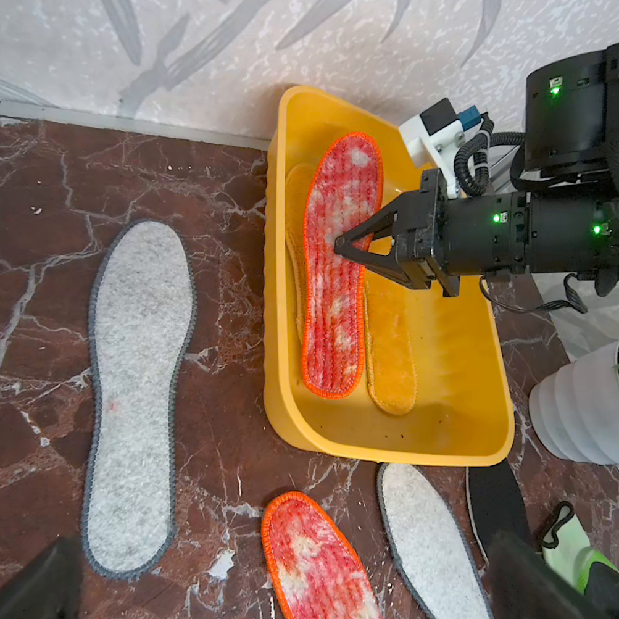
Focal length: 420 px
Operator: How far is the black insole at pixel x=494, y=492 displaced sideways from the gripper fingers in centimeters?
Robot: Roughly 21.7 centimeters right.
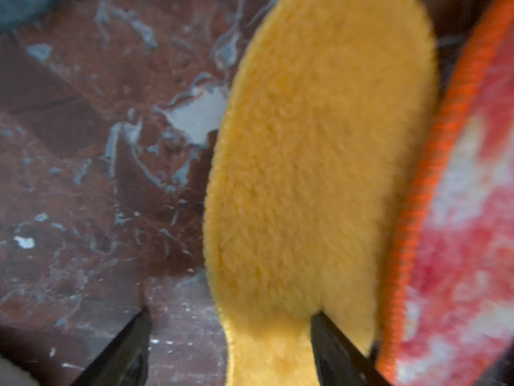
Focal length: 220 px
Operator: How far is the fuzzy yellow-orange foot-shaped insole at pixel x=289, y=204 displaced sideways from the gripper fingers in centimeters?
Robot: Roughly 2.0 centimeters right.
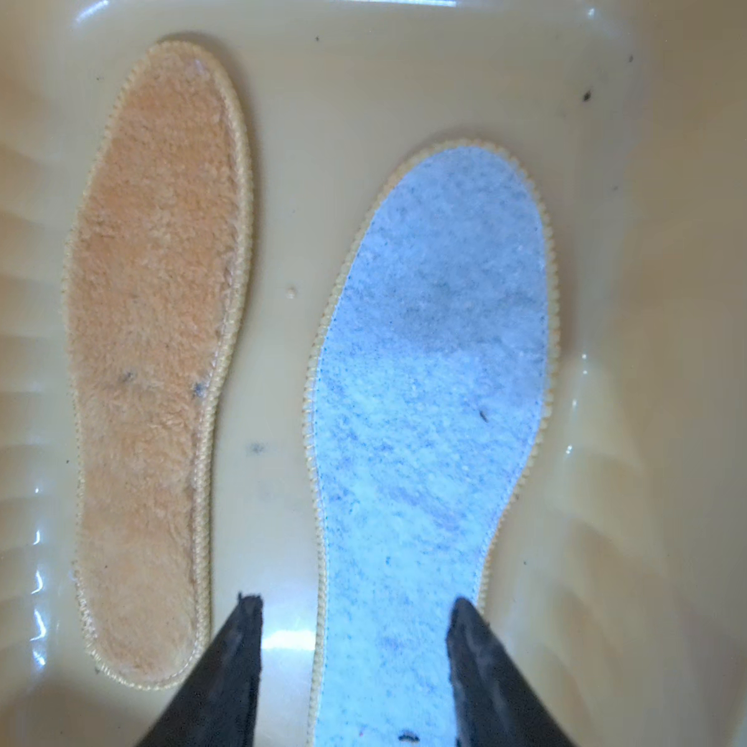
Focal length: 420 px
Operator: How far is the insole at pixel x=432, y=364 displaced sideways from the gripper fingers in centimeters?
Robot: Roughly 2.7 centimeters right.
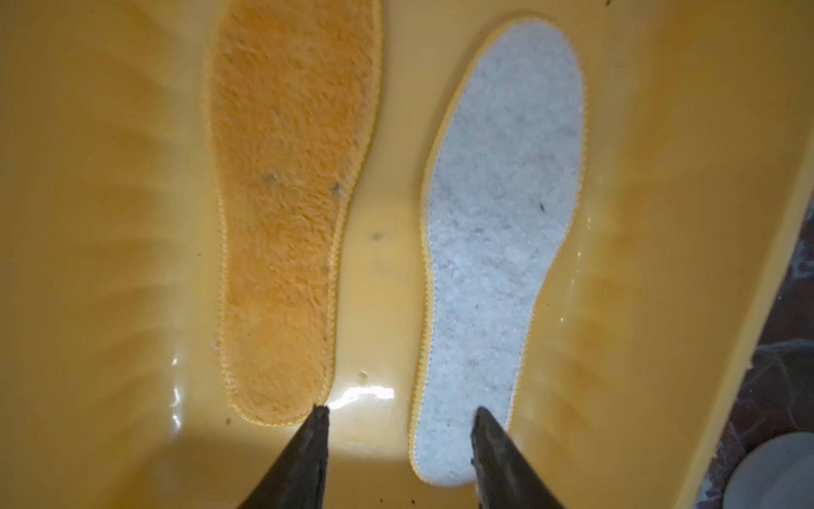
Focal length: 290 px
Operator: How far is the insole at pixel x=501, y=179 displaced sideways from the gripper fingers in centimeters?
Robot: Roughly 5.1 centimeters right.
